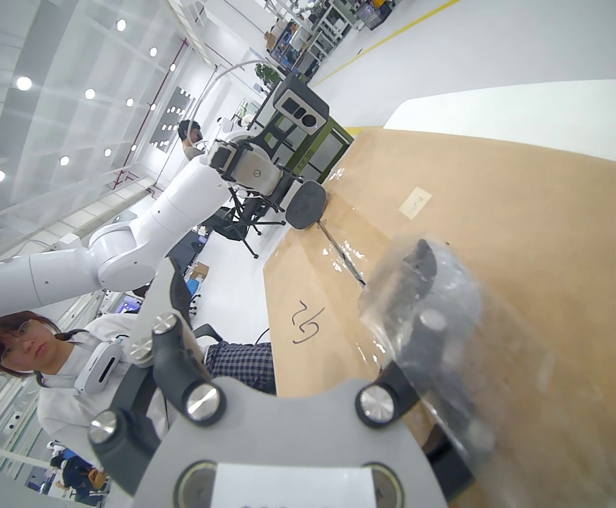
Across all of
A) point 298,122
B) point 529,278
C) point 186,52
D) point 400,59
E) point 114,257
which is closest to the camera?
point 529,278

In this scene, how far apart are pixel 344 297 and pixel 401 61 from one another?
2.809 metres

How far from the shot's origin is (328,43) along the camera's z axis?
4480mm

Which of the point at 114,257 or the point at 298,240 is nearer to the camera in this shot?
the point at 298,240

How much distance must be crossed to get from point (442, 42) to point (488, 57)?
68.1cm

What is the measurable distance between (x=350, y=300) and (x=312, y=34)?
6034 mm

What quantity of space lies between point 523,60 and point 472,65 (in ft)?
1.113

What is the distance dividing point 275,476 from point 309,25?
6190mm

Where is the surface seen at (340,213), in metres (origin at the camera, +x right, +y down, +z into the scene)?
(0.040, -0.033, 0.239)

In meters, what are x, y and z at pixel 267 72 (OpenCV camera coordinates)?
(-0.750, -3.903, 5.040)

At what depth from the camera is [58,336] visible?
2.306 feet

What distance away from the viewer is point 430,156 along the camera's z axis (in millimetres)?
162

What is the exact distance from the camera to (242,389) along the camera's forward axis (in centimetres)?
6.1

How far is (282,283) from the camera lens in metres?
0.282

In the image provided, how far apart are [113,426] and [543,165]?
0.608 ft

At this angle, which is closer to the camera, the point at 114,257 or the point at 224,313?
the point at 114,257

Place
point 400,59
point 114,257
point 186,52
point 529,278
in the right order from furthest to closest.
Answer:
point 186,52, point 400,59, point 114,257, point 529,278

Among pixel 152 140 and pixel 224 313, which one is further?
pixel 152 140

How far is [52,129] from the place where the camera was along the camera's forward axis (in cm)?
378.3

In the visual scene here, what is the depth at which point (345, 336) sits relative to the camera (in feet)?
0.547

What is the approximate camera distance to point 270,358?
747 millimetres

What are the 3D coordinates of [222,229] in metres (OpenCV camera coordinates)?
(-0.840, -0.163, 2.451)

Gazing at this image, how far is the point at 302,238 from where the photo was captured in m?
0.287
